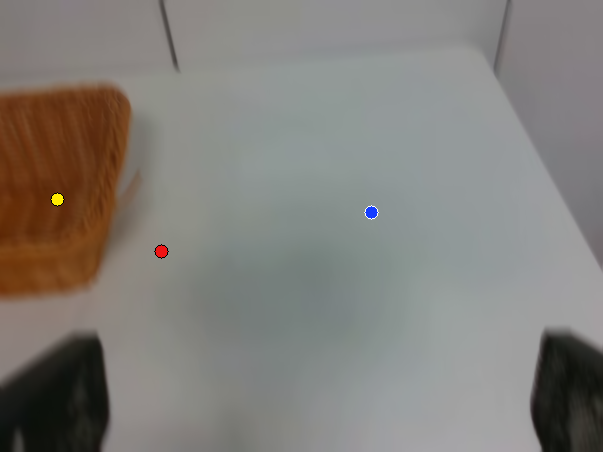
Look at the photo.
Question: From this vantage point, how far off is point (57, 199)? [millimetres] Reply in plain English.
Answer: It's roughly 514 mm from the lens.

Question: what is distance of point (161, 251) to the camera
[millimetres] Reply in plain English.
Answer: It's about 455 mm away.

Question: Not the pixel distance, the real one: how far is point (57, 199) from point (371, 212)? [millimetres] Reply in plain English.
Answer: Around 337 mm, point to point.

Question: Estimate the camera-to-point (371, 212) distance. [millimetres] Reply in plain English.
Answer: It's roughly 469 mm from the lens.

